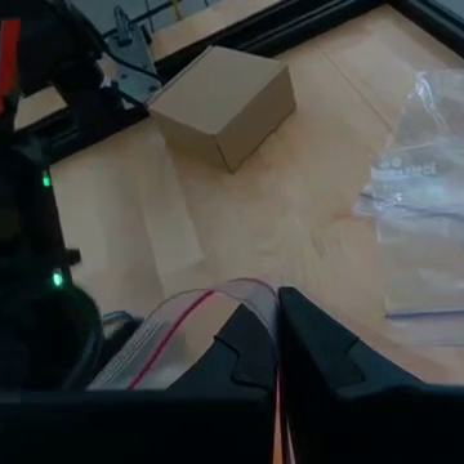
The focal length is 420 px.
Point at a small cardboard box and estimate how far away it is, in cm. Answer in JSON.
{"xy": [226, 99], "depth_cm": 39.0}
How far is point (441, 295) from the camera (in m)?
0.281
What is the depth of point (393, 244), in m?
0.313
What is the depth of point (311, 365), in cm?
6.6
